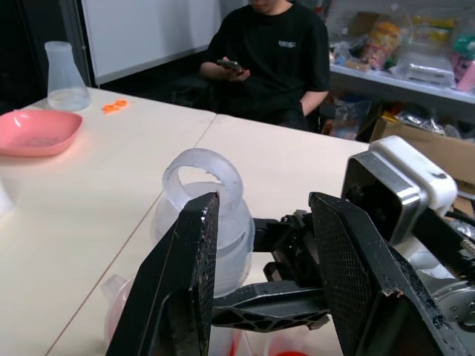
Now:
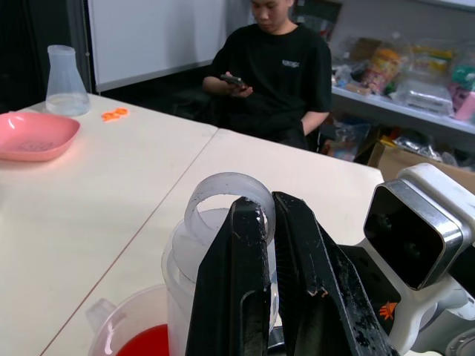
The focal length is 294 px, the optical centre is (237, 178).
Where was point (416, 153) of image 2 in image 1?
[418, 127]
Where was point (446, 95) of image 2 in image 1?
[447, 66]
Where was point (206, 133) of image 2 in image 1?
[205, 120]
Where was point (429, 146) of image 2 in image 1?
[431, 119]
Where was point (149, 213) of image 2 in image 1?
[153, 200]
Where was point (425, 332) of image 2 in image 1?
hidden
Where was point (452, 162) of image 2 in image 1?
[455, 135]
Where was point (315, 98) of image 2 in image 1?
[313, 77]
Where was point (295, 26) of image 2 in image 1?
[290, 4]
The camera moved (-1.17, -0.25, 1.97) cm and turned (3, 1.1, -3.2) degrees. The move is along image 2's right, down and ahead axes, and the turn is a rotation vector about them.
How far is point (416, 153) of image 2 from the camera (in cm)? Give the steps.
Same point in image 1: (418, 127)
Lens distortion: small
With the camera's turn undone = (418, 127) rotated by (-3, -1.1, 3.2) degrees = (411, 153)
Shift in x = 411 - 416 = -5 px, too small to triangulate
Estimated depth: about 142.1 cm
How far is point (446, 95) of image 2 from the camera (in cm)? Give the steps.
Same point in image 1: (447, 66)
Lens distortion: small
With the camera's turn undone = (447, 66) rotated by (-3, -1.1, 3.2) degrees = (440, 96)
Shift in x = 440 - 446 = -6 px, too small to triangulate
Estimated depth: about 136.5 cm
